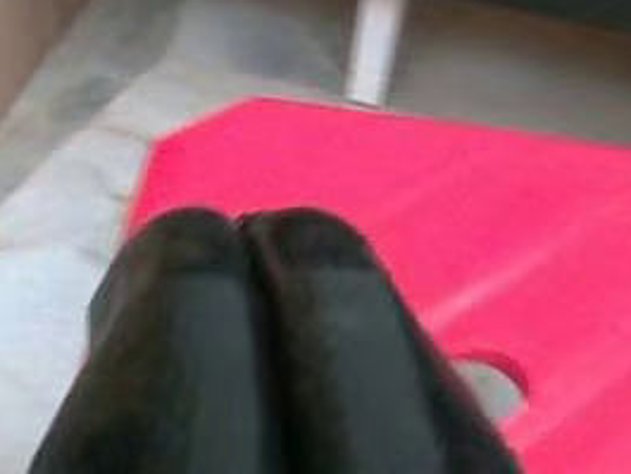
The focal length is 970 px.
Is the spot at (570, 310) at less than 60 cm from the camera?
yes
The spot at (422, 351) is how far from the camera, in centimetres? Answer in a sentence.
Measured from the camera, the spot at (422, 351) is 7.0 cm away.
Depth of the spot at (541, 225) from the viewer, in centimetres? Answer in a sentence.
Along the camera's viewing axis, the spot at (541, 225) is 35.5 cm out.
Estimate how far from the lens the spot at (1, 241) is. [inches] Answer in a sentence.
Along the camera's viewing axis, the spot at (1, 241) is 33.9 in out.
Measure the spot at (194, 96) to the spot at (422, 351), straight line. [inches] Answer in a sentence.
The spot at (422, 351) lies at a distance from the spot at (194, 96) of about 38.0 in.
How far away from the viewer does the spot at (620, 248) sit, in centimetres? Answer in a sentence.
The spot at (620, 248) is at a depth of 35.2 cm.
